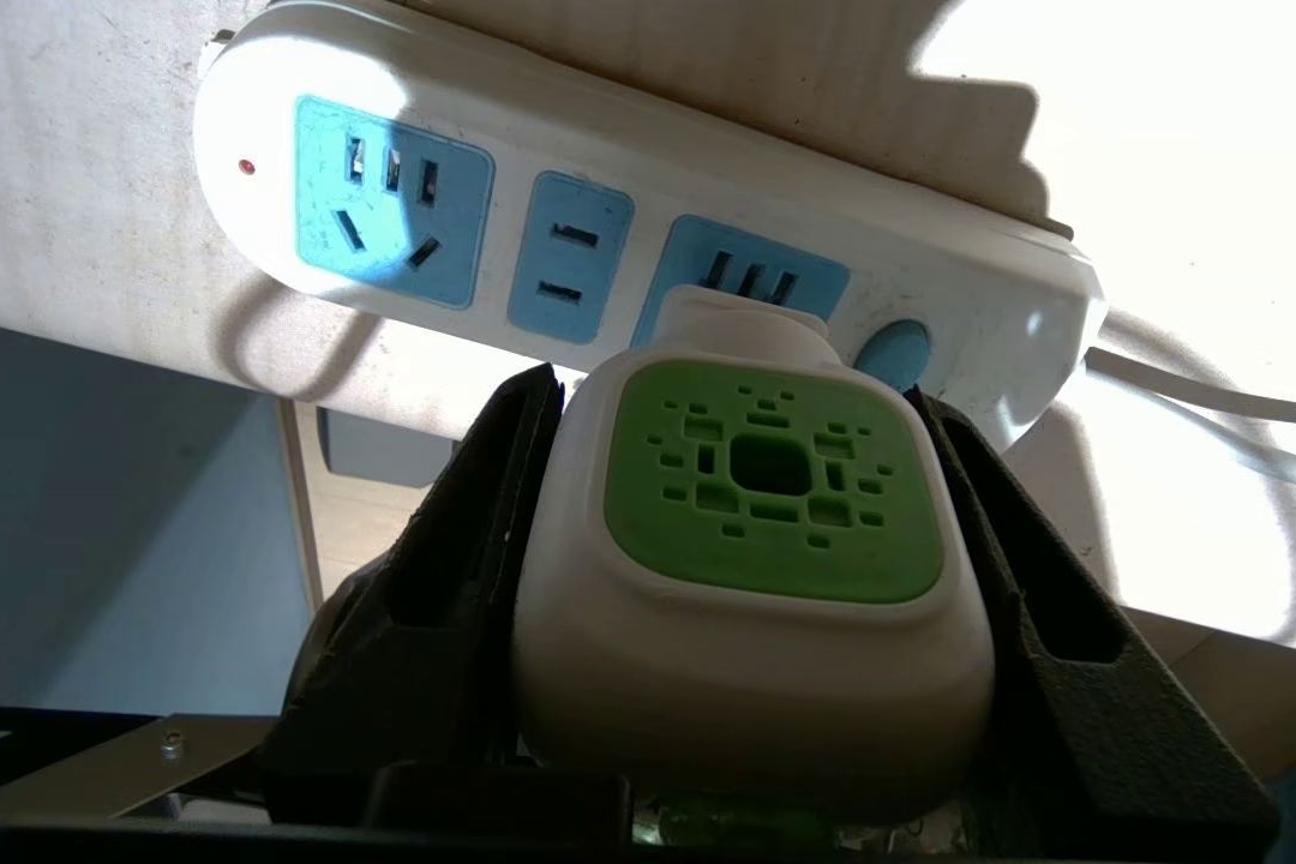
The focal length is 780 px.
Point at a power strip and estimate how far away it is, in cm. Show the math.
Pixel: (454, 184)
Edge pixels: (198, 98), (1059, 385)
Apparent span = √((1059 − 198)² + (385 − 98)²) = 908 px
Actual span ≈ 17.8 cm
Depth = focal length × actual span / apparent span = 780 × 17.8 / 908 = 15.3 cm
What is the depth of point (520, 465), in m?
0.101
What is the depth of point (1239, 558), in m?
0.230
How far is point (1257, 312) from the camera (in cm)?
17.9
